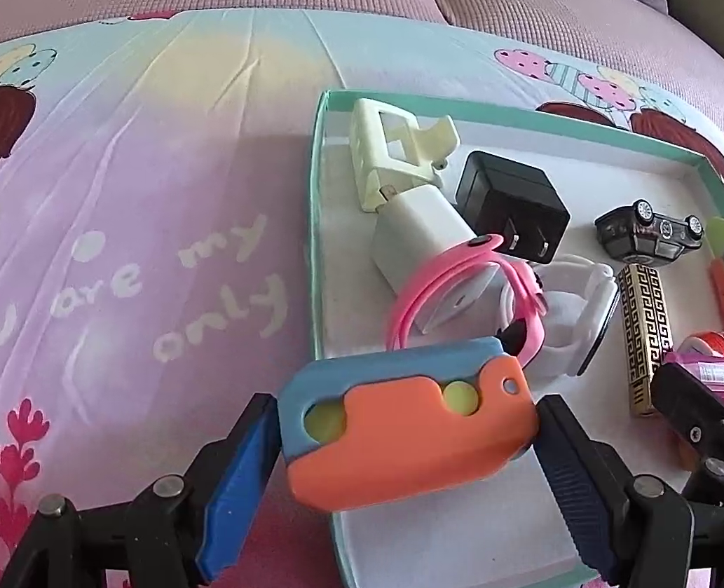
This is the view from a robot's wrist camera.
1. I want to know how far the cream clip at (393, 145) is from the camera. [cm] No need to be exact. Just the number.
19
2. Say the depth of the cartoon-print sheet at (92, 264). [cm] No need to be exact. Just the number.
17
3. Which object has the greater depth, the green-rimmed tray at (314, 201) or the spot at (101, 183)?
spot at (101, 183)
4. For this photo, is the spot at (424, 145) or the white charger at (421, 243) closer to the camera?
white charger at (421, 243)
5. Is the spot at (324, 586) nearer to the camera than the spot at (174, 502), or the other way round?
spot at (174, 502)
